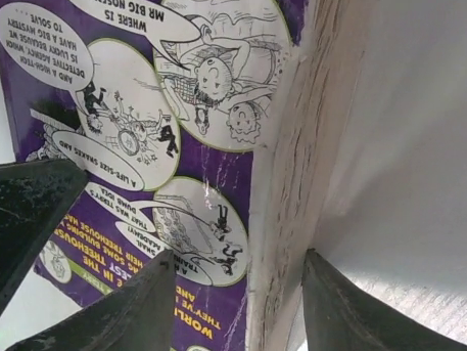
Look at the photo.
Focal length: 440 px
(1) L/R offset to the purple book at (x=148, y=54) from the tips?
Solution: The sideways correction needed to align the end effector with the purple book at (x=148, y=54) is 0.024 meters left.
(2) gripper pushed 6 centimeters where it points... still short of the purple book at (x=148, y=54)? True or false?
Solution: False
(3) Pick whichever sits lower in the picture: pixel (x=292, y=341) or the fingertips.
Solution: In the picture, pixel (x=292, y=341) appears lower than the fingertips.
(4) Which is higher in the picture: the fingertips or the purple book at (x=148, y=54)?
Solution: The purple book at (x=148, y=54) is higher in the picture.
